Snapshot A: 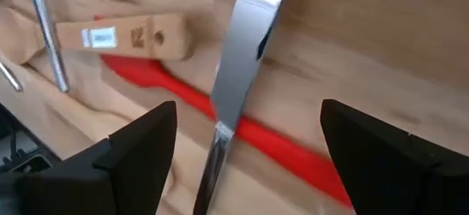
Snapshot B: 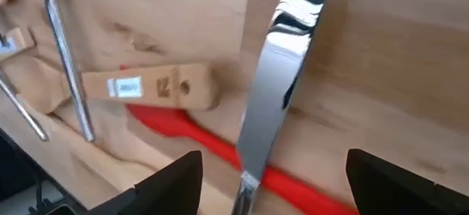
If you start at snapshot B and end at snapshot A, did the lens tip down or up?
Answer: down
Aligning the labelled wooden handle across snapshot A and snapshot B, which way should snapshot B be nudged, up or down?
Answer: up
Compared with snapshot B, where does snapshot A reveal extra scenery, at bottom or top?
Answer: bottom
